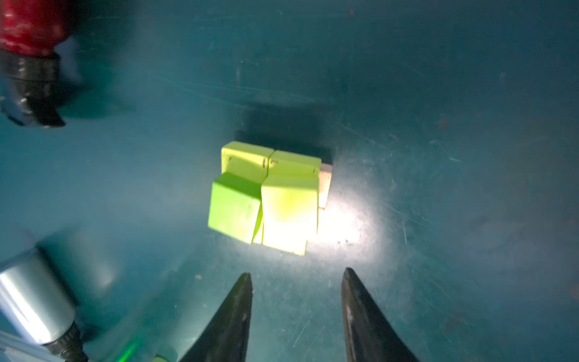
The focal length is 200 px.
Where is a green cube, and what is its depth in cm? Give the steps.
Position in the image: (236, 213)
Opposite edges: (225, 234), (245, 179)
Span in pixels = √((245 − 225)² + (234 − 179)²) = 59 px
Actual span ≈ 3.3 cm
Depth = focal length × actual span / span in pixels = 200 × 3.3 / 59 = 11.2 cm
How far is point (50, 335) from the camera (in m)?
0.264
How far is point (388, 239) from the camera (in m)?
0.149
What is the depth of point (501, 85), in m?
0.105
